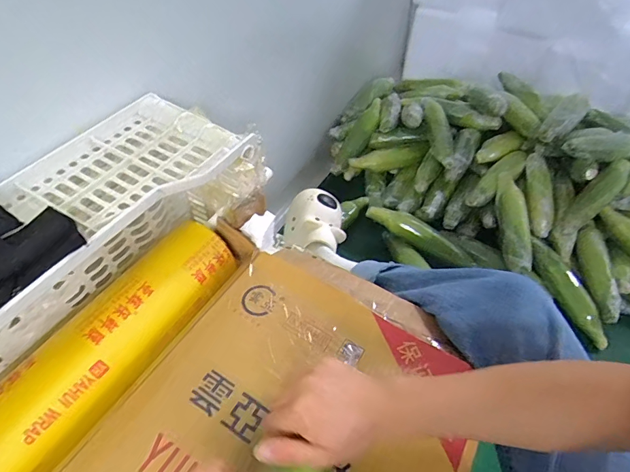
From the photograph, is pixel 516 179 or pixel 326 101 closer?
pixel 516 179

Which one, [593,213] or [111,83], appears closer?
[593,213]

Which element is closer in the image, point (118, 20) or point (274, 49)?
point (118, 20)

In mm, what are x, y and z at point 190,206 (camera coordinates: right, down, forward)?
(-198, -47, 650)

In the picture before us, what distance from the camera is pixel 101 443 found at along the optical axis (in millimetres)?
395

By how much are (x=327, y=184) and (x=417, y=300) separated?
60.8cm

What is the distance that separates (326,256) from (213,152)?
0.359 m

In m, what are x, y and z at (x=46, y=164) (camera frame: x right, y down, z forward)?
(-0.298, -0.080, 0.452)

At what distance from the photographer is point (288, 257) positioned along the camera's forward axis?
581 millimetres

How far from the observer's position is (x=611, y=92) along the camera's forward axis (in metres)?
1.181

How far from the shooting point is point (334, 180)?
3.613ft

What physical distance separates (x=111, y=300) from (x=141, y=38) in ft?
4.534

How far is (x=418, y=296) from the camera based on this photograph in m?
0.546

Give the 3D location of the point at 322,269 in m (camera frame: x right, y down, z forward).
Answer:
(0.011, 0.047, 0.569)

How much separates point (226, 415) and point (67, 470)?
14.9 centimetres

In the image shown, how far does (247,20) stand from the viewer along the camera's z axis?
1.512 m

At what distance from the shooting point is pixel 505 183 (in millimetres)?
906

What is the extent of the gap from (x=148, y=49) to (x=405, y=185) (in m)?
1.185

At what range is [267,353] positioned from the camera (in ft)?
1.530

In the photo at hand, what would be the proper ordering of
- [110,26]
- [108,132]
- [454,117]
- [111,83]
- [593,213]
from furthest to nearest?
1. [111,83]
2. [110,26]
3. [454,117]
4. [593,213]
5. [108,132]

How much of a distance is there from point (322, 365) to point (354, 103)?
1094mm

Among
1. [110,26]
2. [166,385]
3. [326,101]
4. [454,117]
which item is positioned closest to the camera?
[166,385]

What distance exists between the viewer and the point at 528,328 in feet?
1.491
